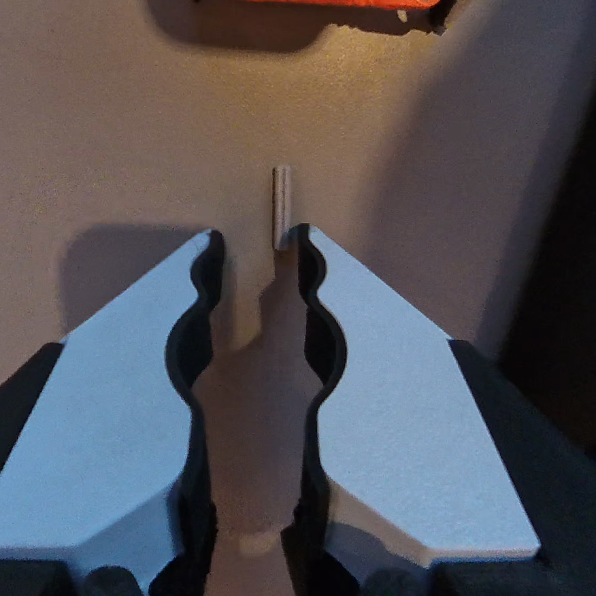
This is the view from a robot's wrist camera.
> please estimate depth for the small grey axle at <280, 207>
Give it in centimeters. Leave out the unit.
15.0
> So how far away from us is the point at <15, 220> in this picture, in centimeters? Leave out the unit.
14.7
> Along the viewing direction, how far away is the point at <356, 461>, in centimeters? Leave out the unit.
7.5
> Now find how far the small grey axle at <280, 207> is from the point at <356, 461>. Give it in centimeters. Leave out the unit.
8.9
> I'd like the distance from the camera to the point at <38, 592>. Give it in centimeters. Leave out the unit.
5.9
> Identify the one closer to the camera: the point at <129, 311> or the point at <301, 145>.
point at <129, 311>
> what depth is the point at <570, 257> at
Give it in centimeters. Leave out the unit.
15.1
